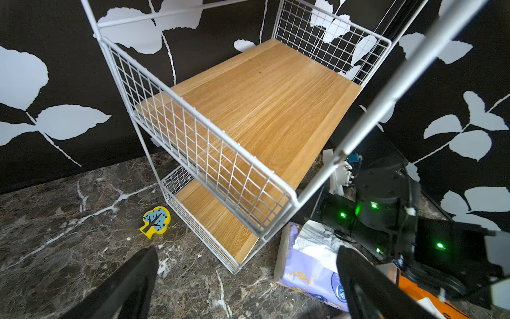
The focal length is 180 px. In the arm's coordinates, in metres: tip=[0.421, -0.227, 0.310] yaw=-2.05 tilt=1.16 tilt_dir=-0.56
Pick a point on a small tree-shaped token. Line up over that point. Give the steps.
Small tree-shaped token: pixel (156, 218)
Where the gripper would land: (219, 294)
Error right in the image ~ -0.135 m
Error up in the image ~ 0.111 m
Image right, in the arm's axes = (cos(yaw), sin(yaw)) = (cos(-2.05), sin(-2.05)) = (-0.461, -0.887)
Image up, in the arm's axes = (-sin(yaw), cos(yaw)) = (0.887, -0.461)
Move = error right * image right + error up * image up = -0.135 * (-0.461, -0.887) + 0.111 * (0.887, -0.461) = (0.161, 0.069) m
New position = tip + move = (0.421, -0.227) + (0.161, 0.069) = (0.582, -0.158) m
Length of the move = sqrt(0.161**2 + 0.069**2) = 0.175 m
Lined up before moving (within 0.02 m)? 0.175 >= 0.02, so no
